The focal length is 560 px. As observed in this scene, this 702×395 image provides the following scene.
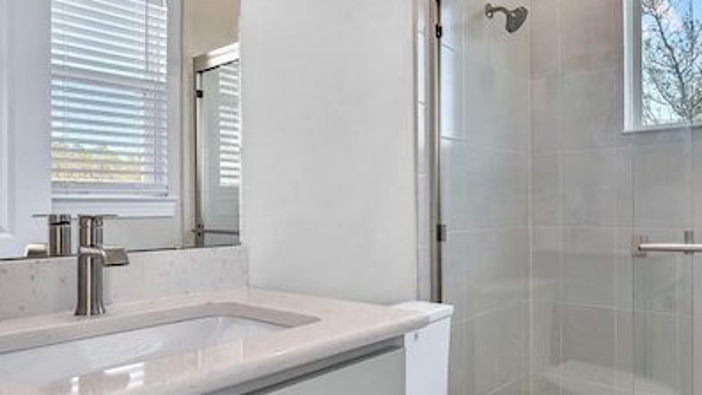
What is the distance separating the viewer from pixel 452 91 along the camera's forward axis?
195 cm

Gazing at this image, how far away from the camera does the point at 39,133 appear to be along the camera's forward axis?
3.55 ft

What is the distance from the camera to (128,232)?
1194 mm

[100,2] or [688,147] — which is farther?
[688,147]

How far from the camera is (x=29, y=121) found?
1.07 meters

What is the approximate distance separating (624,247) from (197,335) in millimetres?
1271

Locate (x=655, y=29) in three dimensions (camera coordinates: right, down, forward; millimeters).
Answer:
(917, -510, 1599)

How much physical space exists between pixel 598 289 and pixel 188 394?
146 centimetres

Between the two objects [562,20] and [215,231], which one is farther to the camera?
[562,20]

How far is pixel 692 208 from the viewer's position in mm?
1655

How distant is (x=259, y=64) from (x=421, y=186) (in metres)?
0.71

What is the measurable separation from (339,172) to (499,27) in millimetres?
803

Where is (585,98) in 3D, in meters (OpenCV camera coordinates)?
(0.75, -0.32, 1.72)

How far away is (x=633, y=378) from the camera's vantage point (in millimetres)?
1650

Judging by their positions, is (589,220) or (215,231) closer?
(215,231)

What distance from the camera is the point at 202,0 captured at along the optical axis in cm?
134

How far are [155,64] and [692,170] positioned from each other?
5.05ft

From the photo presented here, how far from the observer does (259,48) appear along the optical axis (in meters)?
1.46

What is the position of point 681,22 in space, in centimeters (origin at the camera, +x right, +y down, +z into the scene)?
(100, -53, 159)

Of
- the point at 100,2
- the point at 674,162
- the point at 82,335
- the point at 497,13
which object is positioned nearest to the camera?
the point at 82,335

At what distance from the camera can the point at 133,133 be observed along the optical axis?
121cm

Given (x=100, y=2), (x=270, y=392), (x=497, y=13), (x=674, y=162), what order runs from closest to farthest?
(x=270, y=392) < (x=100, y=2) < (x=674, y=162) < (x=497, y=13)

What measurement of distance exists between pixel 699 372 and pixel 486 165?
3.37 feet
